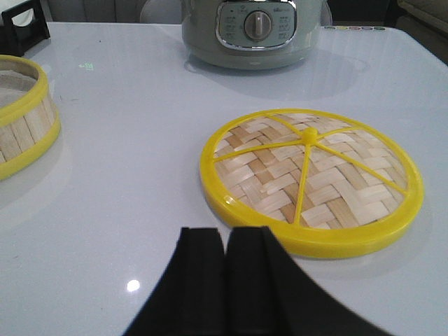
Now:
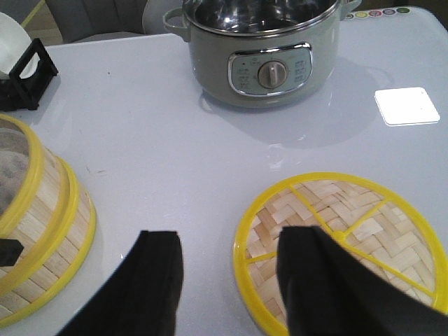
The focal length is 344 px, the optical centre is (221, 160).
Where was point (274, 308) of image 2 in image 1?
[238, 192]
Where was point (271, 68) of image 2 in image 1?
[258, 18]
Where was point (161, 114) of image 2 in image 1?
[145, 69]
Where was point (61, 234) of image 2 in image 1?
[20, 111]
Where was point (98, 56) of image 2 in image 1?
[92, 31]
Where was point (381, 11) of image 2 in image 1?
[359, 27]
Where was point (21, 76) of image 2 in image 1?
[14, 21]
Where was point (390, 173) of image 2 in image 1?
[364, 121]
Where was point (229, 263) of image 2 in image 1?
[195, 170]
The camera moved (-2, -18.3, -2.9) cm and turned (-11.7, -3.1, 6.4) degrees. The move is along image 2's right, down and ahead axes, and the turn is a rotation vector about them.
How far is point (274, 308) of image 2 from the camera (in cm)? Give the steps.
Match in image 1: (238, 192)
Lens distortion: small
Corrected for the turn = (238, 192) rotated by (11.7, 3.1, -6.4) degrees = (256, 118)
Disparity in y = 118 - 308 = -190 px
Pixels from centre = 118 - 160 = -42 px
Depth = (focal length · move down - pixels from centre · move ahead) / disparity = (344 · (-18.3) - (-42) · (-2.9)) / (-190) = (-6295.2 - 121.8) / (-190) = -6417 / (-190) = 33.8 cm
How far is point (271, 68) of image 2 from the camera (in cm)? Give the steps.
Match in image 1: (258, 18)
Lens distortion: small
Corrected for the turn = (258, 18) rotated by (11.7, 3.1, -6.4) degrees = (260, -79)
Disparity in y = -79 - 68 = -147 px
Pixels from centre = -79 - 160 = -239 px
Depth = (focal length · move down - pixels from centre · move ahead) / disparity = (344 · (-18.3) - (-239) · (-2.9)) / (-147) = (-6295.2 - 693.1) / (-147) = -6988.3 / (-147) = 47.5 cm
